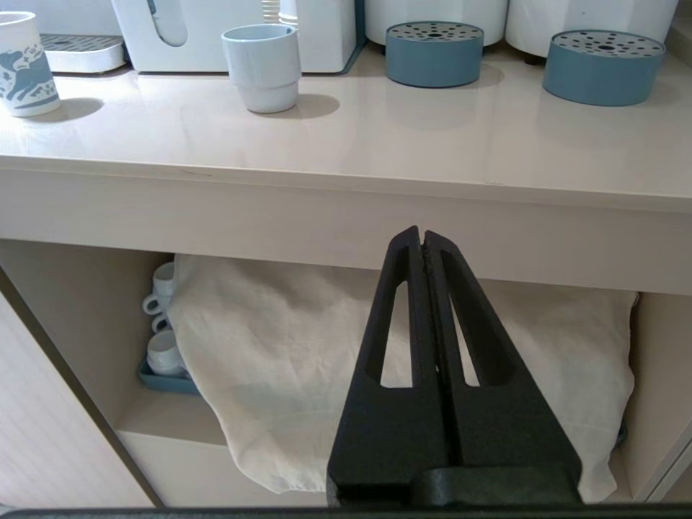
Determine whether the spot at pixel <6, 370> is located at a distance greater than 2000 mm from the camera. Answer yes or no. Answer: No.
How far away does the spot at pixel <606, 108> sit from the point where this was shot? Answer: 49.3 cm.
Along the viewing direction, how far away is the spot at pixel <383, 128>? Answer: 47.8 cm.
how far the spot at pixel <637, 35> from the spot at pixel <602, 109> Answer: 12.9 cm.
